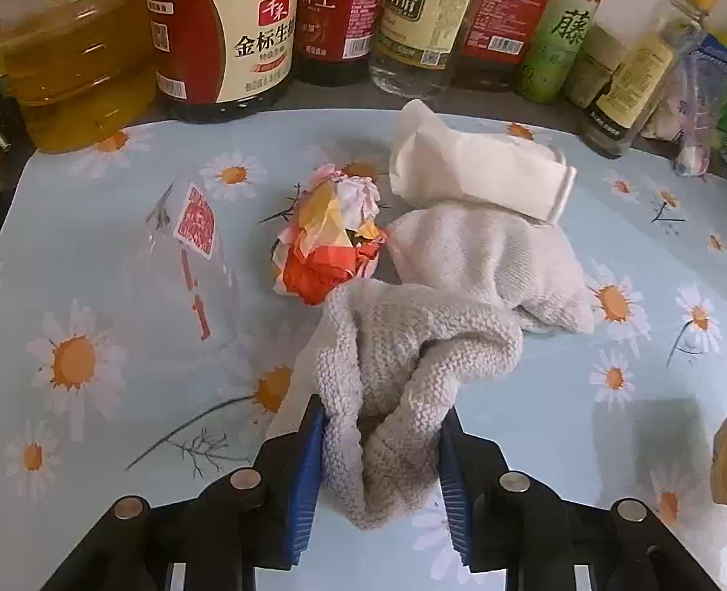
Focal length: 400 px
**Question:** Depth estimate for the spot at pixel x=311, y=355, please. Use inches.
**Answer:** 4.5 inches

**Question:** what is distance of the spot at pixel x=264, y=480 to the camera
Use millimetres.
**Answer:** 77 millimetres

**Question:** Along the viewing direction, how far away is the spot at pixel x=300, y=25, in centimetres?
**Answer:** 22.9 centimetres

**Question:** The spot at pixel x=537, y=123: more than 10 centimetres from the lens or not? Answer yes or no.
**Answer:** yes

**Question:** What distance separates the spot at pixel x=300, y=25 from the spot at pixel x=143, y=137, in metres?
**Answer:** 0.131 metres

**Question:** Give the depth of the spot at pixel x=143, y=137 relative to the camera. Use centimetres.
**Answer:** 22.2 centimetres

